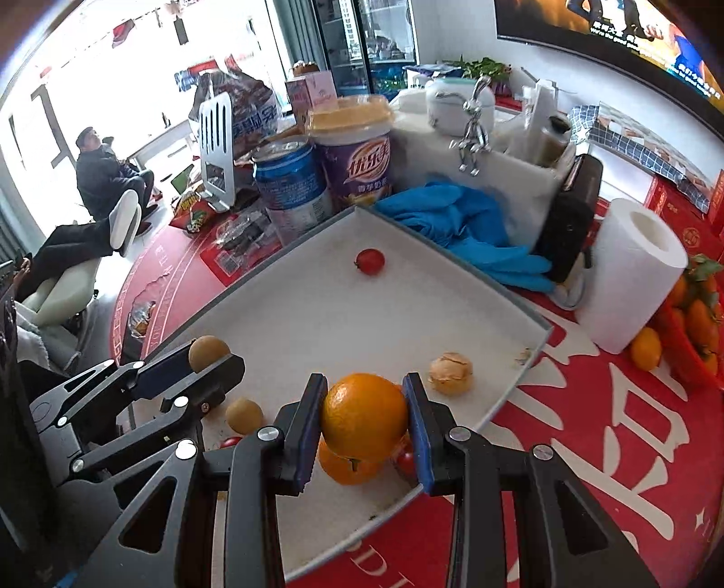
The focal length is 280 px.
Q1. Which of the orange at (366, 416) and the surface at (297, 153) is the camera farther from? Reply in plain English.
A1. Of the two, the orange at (366, 416) and the surface at (297, 153), the farther is the surface at (297, 153).

Q2. how far behind the small red tomato at (405, 457), depth-wise, is the purple cup at (355, 154)? (in inches) Reply in plain English.
A2. The offset in depth of the purple cup at (355, 154) relative to the small red tomato at (405, 457) is 2.8 inches.

Q3. closer to camera: the blue can at (289, 185) or the surface at (214, 196)? Reply in plain English.
A3. In the comparison between the blue can at (289, 185) and the surface at (214, 196), the closer to the camera is the blue can at (289, 185).

